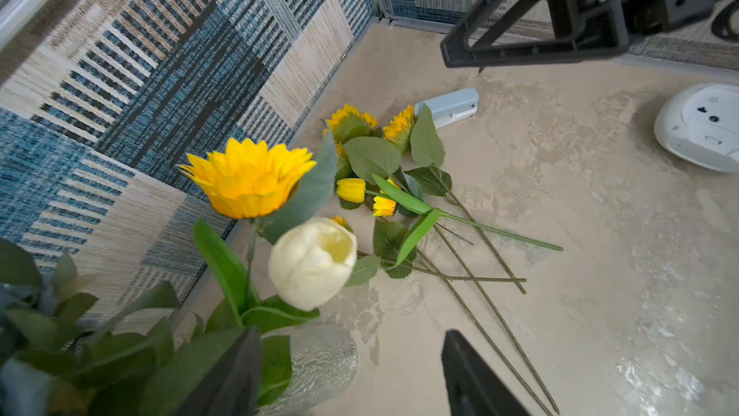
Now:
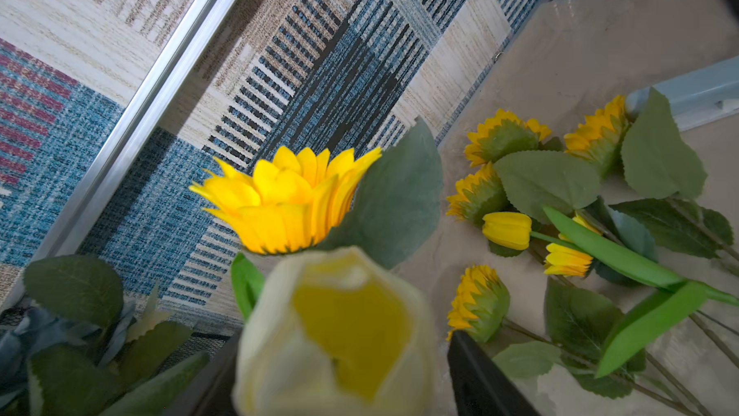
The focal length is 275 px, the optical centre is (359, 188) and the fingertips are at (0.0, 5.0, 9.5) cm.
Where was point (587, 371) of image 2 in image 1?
[392, 266]
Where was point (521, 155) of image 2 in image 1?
[360, 139]
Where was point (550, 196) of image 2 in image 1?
[375, 166]
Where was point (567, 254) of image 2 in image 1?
[384, 202]
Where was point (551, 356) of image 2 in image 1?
[376, 264]
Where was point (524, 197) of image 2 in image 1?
[361, 167]
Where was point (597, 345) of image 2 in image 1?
[397, 251]
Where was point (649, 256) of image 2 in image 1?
[420, 198]
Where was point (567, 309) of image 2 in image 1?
[384, 235]
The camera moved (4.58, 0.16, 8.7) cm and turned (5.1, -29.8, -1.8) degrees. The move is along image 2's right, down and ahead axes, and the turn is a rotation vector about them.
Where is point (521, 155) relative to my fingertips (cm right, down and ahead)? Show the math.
Same point in image 1: (360, 139)
Lens distortion: small
With the camera's turn undone = (360, 139) rotated by (-5.1, 29.8, 1.8) degrees = (518, 161)
Shift in y = 161 − 155 = 6 px, too small to triangulate
Estimated depth ≈ 28.3 cm
Right of the camera ≈ 16.7 cm
Down from the camera ≈ -3.2 cm
From the fingertips = (right, down, depth) − fingertips = (16.7, -3.2, 28.3) − (0.0, 5.0, 9.5) = (16.7, -8.2, 18.8) cm
Between the fingers? no
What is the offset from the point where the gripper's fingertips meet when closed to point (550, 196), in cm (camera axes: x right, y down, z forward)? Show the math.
Same point in image 1: (375, 166)
Lens distortion: small, but non-square pixels can throw off triangulation
Estimated depth ≈ 27.8 cm
Right of the camera = (x − centre x) × depth / focal length = (550 − 359) × 27.8 / 275 = 19.3 cm
Down from the camera = (y − centre y) × depth / focal length = (196 − 188) × 27.8 / 275 = 0.8 cm
From the fingertips = (right, down, depth) − fingertips = (19.3, 0.8, 27.8) − (0.0, 5.0, 9.5) = (19.3, -4.2, 18.3) cm
Between the fingers? no
